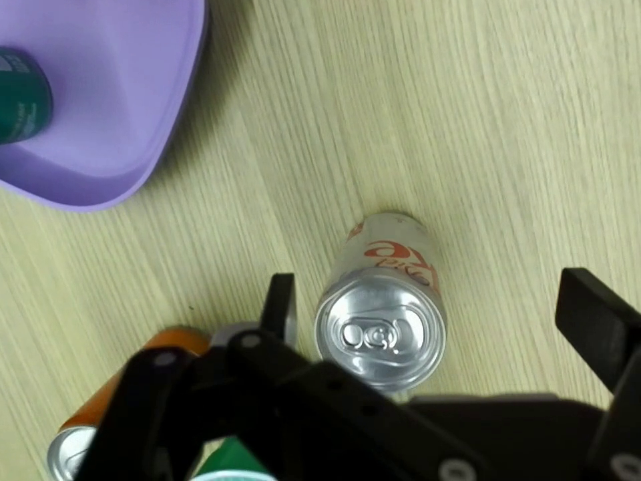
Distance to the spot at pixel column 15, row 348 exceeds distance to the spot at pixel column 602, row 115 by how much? Approximately 110 millimetres.
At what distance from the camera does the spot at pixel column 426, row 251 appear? Approximately 250 millimetres.
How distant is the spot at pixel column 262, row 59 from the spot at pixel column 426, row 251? Approximately 145 millimetres.
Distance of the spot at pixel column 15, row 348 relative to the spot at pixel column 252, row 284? Approximately 193 millimetres.
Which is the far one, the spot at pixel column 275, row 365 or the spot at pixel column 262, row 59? The spot at pixel column 262, row 59.
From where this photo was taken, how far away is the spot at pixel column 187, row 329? Approximately 338 millimetres.
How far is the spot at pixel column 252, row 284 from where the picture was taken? Approximately 323 millimetres.
